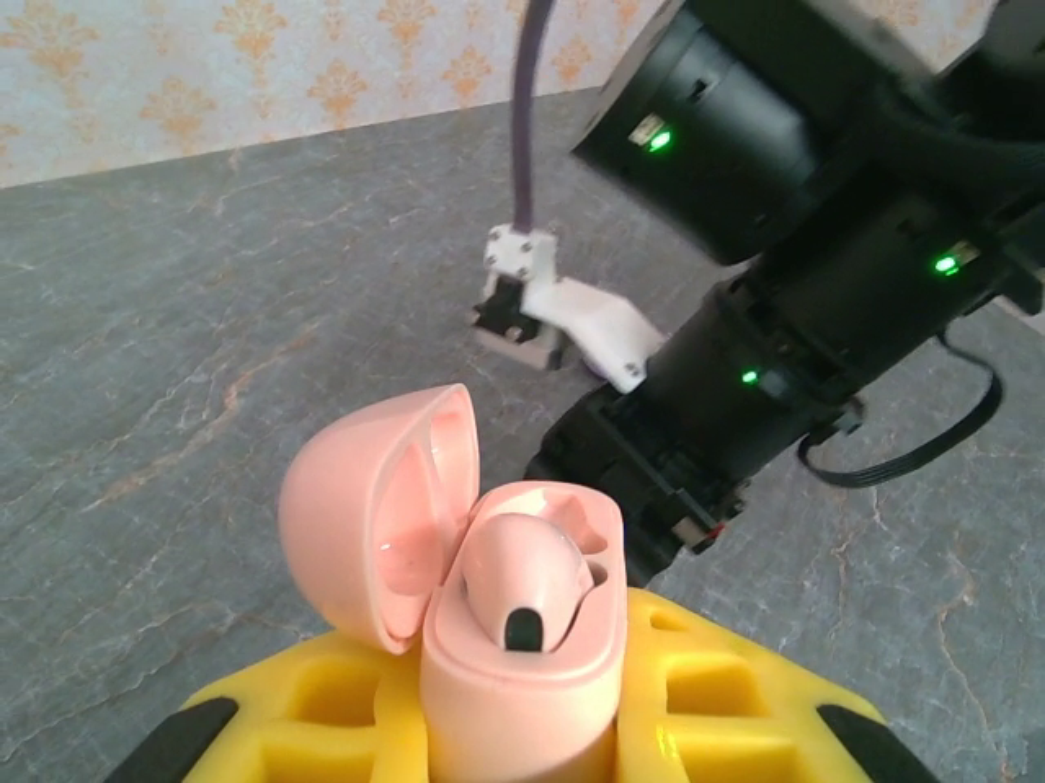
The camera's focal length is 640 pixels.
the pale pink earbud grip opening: 1.4 cm
